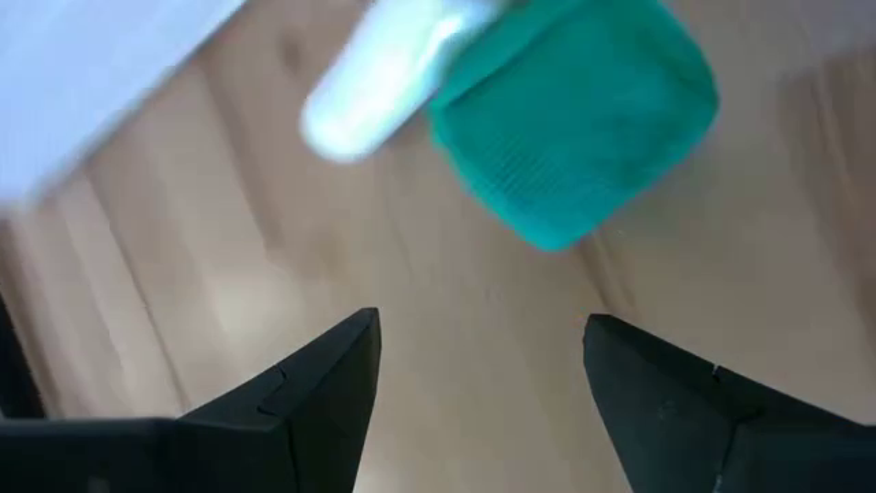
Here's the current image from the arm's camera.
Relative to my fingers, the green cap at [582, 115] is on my right.
